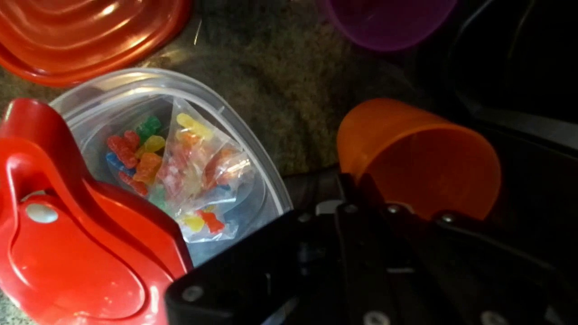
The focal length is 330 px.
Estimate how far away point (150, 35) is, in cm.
23.8
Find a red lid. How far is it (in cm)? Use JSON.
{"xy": [71, 39], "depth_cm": 23.8}
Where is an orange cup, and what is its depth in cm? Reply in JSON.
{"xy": [428, 160], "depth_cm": 22.9}
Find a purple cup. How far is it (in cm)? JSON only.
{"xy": [386, 25], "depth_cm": 22.2}
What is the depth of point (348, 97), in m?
0.28
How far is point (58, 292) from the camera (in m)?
0.21
